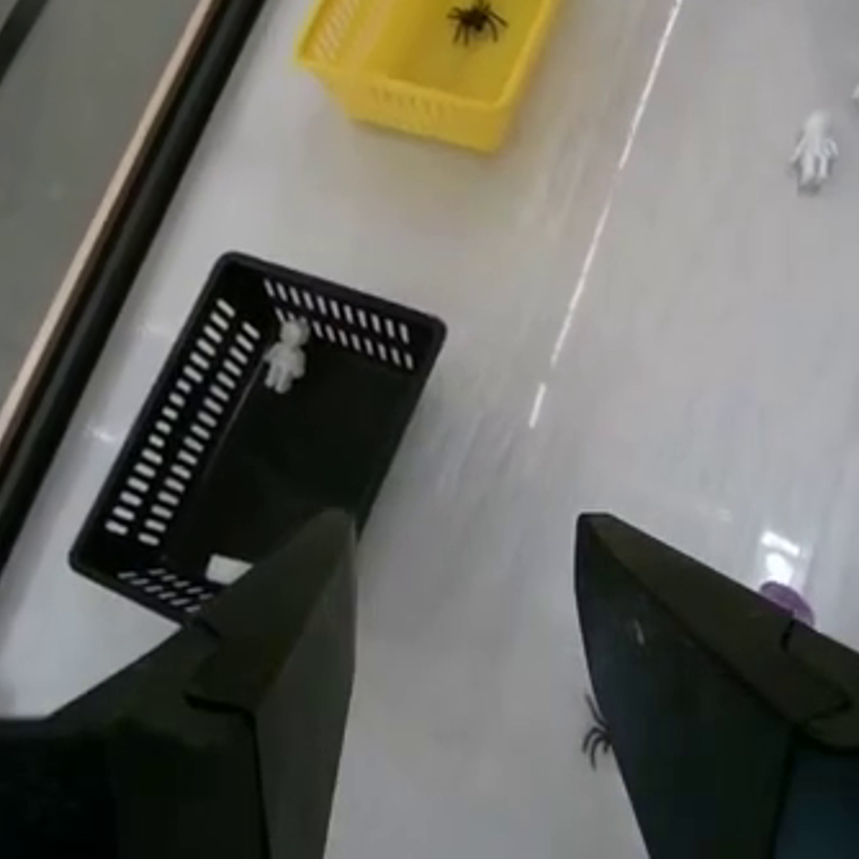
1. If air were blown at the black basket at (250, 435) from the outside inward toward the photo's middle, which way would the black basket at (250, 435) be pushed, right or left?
right
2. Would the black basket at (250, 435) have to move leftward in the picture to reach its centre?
no
